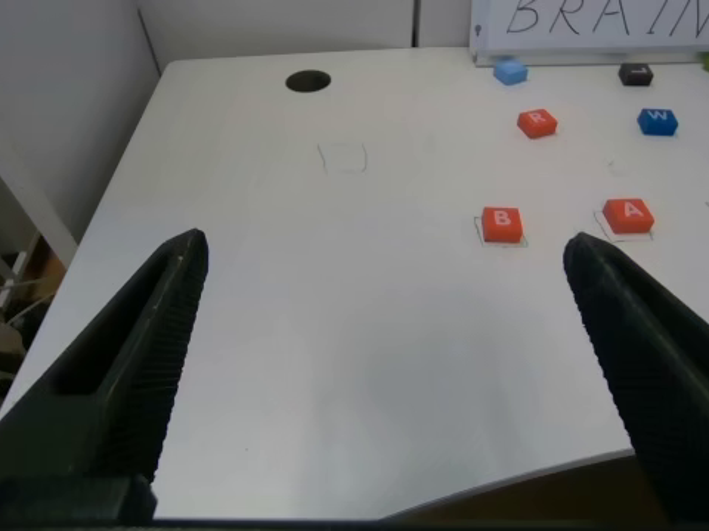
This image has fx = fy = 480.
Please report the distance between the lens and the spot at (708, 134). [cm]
Its depth is about 51.5 centimetres.
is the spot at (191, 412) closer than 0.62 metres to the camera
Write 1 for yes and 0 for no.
1
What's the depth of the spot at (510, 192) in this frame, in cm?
It's roughly 45.9 centimetres from the lens.
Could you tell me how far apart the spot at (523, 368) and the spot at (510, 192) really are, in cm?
~19.2 centimetres
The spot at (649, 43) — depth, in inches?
The camera is 24.1 inches from the spot at (649, 43).
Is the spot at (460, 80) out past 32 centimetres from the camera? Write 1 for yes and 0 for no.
1
